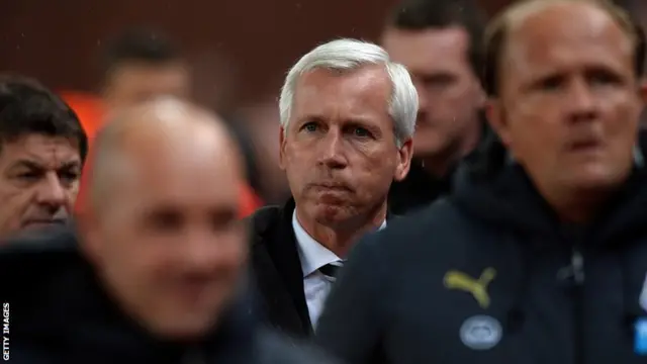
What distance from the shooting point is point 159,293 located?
5551mm

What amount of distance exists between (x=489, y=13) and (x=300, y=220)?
29.8 feet

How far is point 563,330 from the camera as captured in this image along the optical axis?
6.88 meters

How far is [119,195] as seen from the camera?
5594 mm

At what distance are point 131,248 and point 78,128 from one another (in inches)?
173

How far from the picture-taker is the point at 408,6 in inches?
485

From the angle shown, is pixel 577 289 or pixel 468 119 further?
pixel 468 119

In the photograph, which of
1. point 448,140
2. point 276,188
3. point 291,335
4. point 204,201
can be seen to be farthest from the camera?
point 276,188

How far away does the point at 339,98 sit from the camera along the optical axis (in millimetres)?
9312

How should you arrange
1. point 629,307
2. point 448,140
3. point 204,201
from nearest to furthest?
1. point 204,201
2. point 629,307
3. point 448,140

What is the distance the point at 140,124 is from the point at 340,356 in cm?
158

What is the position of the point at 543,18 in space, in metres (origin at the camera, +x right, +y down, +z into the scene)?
(0.45, -0.33, 7.27)

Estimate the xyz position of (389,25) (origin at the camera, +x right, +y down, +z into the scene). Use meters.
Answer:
(0.23, -0.54, 12.39)

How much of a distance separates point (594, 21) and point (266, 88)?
10.2m

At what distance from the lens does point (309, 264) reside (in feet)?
30.0

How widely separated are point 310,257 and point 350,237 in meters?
0.19

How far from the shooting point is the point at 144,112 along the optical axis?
5.75m

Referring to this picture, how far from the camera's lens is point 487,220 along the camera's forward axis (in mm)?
7215

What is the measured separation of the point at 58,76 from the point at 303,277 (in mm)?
10804

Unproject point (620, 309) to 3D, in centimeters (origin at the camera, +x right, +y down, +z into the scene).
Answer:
(57, 25, 692)

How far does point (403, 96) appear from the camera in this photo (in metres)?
9.53

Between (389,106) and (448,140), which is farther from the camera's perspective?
(448,140)

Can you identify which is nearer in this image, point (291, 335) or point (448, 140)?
point (291, 335)
